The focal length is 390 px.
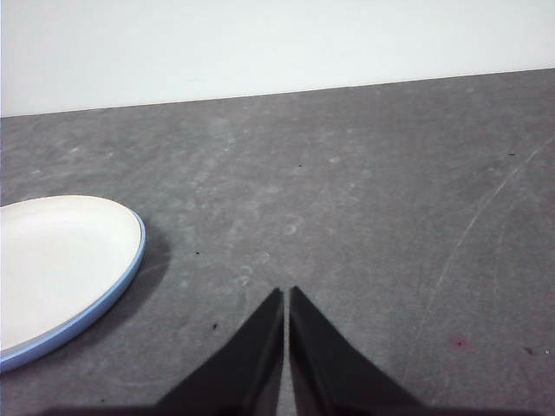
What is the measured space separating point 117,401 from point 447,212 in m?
0.294

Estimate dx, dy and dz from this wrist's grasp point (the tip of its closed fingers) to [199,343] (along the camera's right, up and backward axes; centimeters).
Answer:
(-5.8, -6.2, -14.0)

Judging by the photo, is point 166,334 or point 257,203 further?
point 257,203

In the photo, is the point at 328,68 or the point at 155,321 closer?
the point at 155,321

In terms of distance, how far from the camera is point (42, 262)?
1.165ft

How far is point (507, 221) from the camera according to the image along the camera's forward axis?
12.99 inches

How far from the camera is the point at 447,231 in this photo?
32.9 cm

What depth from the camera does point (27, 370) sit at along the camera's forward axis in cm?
26.3

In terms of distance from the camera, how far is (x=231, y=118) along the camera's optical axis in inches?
25.27

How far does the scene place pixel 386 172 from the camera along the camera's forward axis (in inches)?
16.74

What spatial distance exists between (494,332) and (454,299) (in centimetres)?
3.2

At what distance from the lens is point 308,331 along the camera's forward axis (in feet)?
0.301

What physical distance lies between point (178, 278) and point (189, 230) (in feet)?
0.226

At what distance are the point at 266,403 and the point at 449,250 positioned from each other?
0.259 meters

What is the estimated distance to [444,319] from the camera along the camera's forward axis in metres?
0.255

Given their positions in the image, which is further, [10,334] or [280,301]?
[10,334]

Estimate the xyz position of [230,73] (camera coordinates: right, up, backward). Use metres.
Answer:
(-0.099, 0.245, -0.716)

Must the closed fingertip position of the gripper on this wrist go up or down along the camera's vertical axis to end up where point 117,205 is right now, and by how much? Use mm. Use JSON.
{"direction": "up", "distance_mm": 31}

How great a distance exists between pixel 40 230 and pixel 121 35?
45.9 centimetres

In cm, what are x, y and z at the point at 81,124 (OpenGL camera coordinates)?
(-37.3, 15.2, -72.5)

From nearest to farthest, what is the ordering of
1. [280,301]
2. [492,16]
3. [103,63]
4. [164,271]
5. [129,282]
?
[280,301] < [129,282] < [164,271] < [492,16] < [103,63]

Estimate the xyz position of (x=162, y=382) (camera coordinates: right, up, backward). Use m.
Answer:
(-0.075, -0.108, -0.242)

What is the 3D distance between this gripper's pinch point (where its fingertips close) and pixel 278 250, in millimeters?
215

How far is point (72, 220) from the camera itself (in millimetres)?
391

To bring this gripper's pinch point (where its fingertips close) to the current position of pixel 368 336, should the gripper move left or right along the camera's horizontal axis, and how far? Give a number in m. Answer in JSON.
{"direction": "right", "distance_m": 0.053}

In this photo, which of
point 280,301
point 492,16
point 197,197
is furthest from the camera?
point 492,16
